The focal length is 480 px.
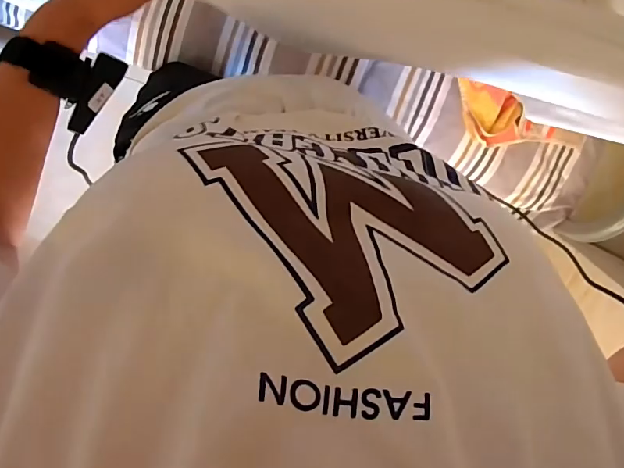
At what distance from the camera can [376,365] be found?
0.179 metres

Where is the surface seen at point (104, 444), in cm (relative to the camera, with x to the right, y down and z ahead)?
(-6.9, 7.1, 13.9)

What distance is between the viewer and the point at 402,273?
0.670 ft

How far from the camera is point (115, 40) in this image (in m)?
0.741

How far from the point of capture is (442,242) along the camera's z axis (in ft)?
0.735

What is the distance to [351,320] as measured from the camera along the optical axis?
0.600 ft

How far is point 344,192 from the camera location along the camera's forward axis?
226 millimetres

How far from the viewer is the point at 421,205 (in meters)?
0.234

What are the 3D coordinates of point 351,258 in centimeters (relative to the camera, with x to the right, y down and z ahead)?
(1.6, 1.0, 20.0)

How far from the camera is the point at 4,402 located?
0.460ft

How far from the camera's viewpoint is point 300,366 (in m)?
0.173

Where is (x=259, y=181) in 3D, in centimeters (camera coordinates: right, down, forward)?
(-2.4, -2.3, 21.6)
